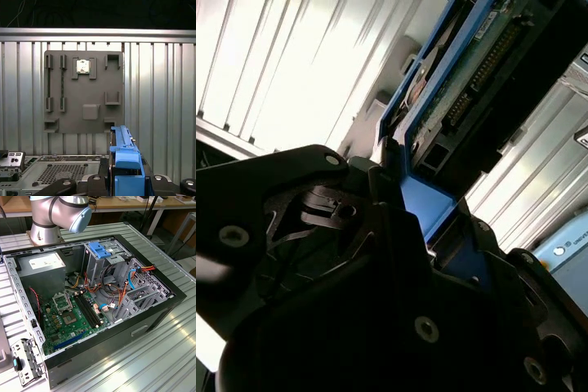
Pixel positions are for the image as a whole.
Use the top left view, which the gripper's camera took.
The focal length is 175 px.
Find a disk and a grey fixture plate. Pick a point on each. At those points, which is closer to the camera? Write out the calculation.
Disk: pixel (125, 156), depth ≈ 12.8 cm
Grey fixture plate: pixel (83, 92), depth ≈ 46.0 cm
Depths: 12.8 < 46.0
Closer to the camera: disk
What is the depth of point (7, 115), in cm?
46.4
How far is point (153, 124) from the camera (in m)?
0.481
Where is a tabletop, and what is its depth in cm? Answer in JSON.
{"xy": [184, 101], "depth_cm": 48.4}
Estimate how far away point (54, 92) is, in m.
0.456
